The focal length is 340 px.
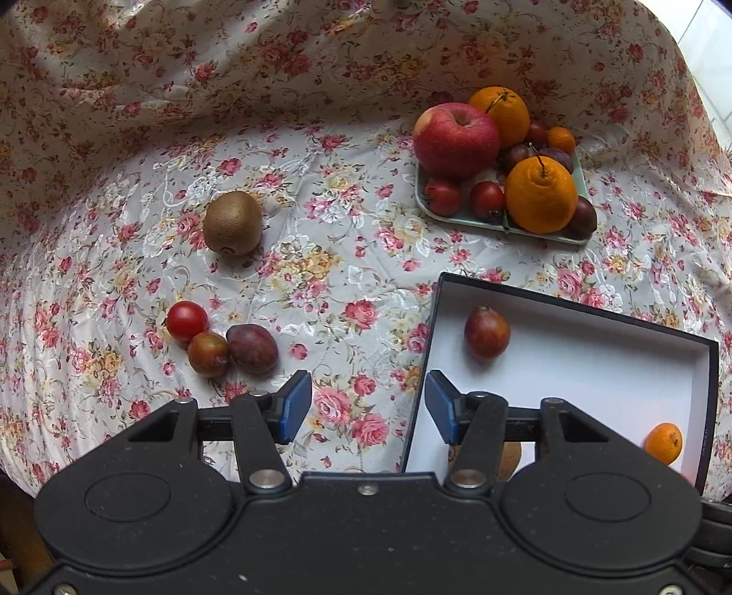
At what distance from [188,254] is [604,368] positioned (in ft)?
1.350

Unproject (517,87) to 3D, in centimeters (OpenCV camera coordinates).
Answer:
(16.3, -23.2, 29.8)

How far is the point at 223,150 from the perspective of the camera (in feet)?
1.115

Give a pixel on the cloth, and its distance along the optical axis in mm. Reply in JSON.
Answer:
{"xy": [320, 275], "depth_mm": 291}

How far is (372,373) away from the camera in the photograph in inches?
10.42

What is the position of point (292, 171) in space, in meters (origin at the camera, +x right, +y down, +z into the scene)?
(-0.078, -0.128, 0.323)

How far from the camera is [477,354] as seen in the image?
24.6 centimetres

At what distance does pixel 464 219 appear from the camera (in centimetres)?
30.3

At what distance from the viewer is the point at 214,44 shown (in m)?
0.268

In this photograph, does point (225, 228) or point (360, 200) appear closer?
point (225, 228)

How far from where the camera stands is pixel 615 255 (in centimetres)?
29.6

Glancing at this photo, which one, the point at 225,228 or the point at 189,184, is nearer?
the point at 225,228

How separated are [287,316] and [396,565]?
252mm

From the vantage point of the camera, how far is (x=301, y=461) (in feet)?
0.795

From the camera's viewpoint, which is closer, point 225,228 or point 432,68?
point 225,228

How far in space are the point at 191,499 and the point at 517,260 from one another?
30.9 cm

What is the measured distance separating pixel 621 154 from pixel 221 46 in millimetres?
503

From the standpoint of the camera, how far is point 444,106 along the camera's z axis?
0.882 feet
